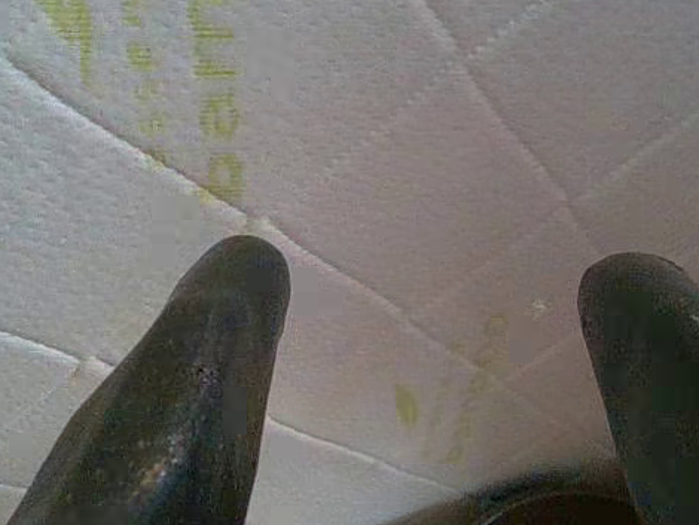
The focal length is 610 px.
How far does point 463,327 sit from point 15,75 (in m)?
0.246

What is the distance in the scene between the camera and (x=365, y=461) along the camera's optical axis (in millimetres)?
422

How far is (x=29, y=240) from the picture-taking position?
239 mm

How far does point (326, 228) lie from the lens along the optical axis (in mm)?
269

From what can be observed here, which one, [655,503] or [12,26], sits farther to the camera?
[12,26]

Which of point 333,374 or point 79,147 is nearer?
point 79,147

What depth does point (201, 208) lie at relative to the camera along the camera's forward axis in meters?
0.247

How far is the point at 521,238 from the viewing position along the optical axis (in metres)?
0.303

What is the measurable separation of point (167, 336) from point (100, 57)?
158mm

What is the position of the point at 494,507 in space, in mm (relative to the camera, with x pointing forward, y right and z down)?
(505, 123, 209)

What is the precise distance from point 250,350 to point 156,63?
156 millimetres

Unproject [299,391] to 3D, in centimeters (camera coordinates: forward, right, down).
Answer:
(34.7, -2.8, 7.5)

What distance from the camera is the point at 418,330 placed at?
335 millimetres

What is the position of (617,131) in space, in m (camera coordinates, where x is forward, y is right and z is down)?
(0.268, 0.124, -0.060)

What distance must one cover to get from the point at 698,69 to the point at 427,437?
0.940ft

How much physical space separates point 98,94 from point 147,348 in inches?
6.34

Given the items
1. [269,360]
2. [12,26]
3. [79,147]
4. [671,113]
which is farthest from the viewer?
[671,113]

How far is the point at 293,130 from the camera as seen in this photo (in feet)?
0.758

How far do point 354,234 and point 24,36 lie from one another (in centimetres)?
14.5

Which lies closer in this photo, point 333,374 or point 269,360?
point 269,360

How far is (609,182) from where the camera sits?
28.9 centimetres

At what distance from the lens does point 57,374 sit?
293 mm

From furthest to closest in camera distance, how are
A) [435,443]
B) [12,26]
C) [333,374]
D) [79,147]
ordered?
[435,443] > [333,374] > [79,147] > [12,26]
